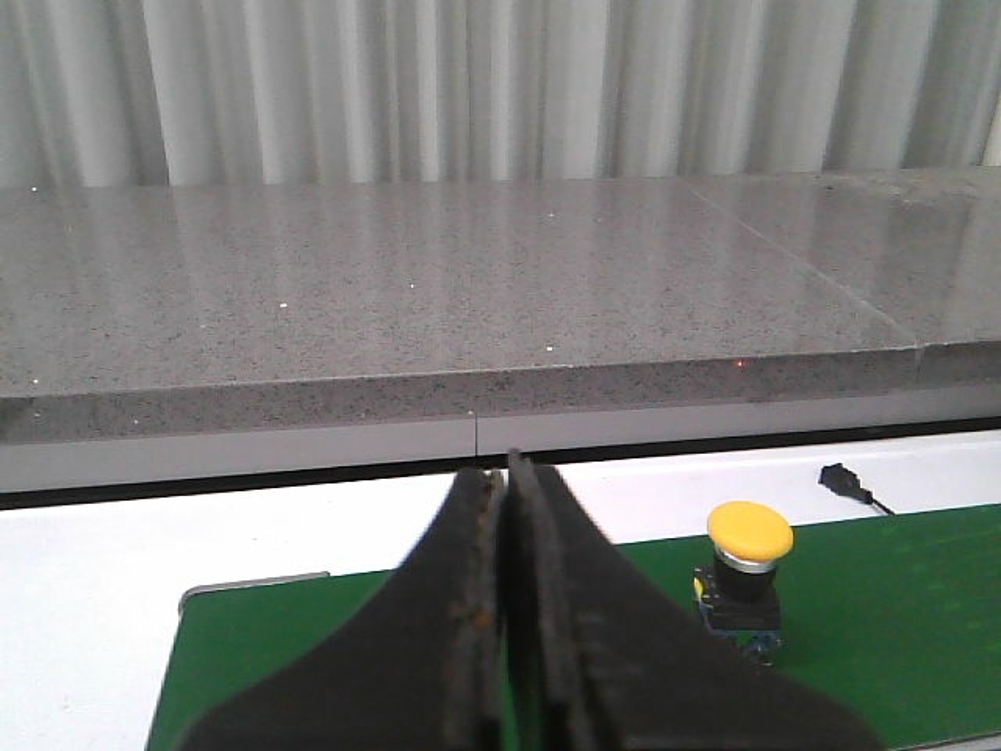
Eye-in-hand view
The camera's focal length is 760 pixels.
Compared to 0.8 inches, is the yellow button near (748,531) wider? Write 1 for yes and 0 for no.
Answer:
1
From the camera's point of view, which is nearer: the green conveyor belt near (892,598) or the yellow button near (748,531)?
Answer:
yellow button
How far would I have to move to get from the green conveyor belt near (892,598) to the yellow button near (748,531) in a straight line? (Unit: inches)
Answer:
5.1
